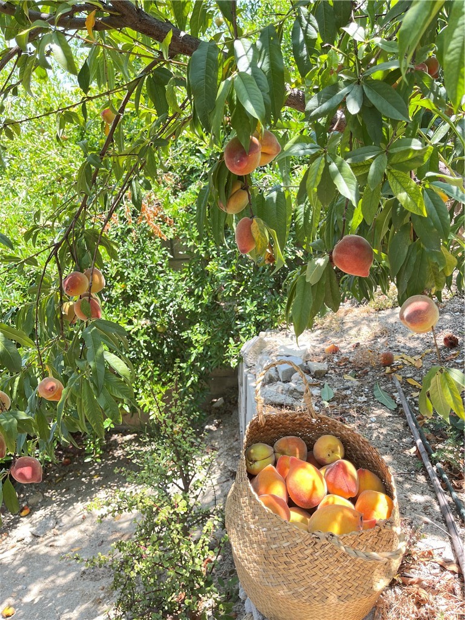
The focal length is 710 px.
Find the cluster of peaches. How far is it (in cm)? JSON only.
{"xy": [316, 485], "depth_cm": 119.8}
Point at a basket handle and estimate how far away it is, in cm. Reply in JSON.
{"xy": [365, 554], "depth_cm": 105.7}
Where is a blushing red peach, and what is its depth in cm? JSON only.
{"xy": [336, 519], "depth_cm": 112.5}
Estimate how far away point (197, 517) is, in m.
1.735
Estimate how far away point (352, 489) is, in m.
1.208
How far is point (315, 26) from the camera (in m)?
0.834
